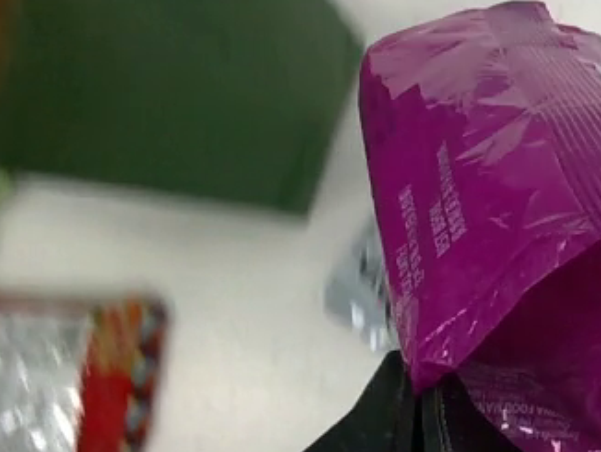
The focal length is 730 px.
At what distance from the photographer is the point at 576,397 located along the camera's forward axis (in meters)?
0.142

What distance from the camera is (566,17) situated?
15.96 inches

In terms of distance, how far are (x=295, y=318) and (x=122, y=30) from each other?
249 millimetres

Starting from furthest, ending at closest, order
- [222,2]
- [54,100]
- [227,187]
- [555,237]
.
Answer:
1. [227,187]
2. [222,2]
3. [54,100]
4. [555,237]

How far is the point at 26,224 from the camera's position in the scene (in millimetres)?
494

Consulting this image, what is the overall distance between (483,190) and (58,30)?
12.6cm

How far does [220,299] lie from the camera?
0.455 m

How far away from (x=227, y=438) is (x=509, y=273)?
14.58 inches

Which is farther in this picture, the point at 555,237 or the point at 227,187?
the point at 227,187

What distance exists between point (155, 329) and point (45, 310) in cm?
6.8

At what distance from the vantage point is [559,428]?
0.140 meters

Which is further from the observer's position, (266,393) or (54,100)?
(266,393)

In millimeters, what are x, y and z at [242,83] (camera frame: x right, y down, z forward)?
(-22, -56, 304)

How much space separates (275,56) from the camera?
327 millimetres

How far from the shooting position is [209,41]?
27.0cm

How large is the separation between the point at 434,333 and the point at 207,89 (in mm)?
186

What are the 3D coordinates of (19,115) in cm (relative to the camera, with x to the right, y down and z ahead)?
(-6.8, -2.7, 19.5)

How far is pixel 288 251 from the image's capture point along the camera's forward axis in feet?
1.458

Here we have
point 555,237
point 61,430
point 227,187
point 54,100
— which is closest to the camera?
point 555,237

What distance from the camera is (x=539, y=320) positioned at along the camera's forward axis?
0.466 ft

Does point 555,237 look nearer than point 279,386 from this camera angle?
Yes

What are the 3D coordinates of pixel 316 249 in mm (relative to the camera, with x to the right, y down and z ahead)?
(10, 15, 440)
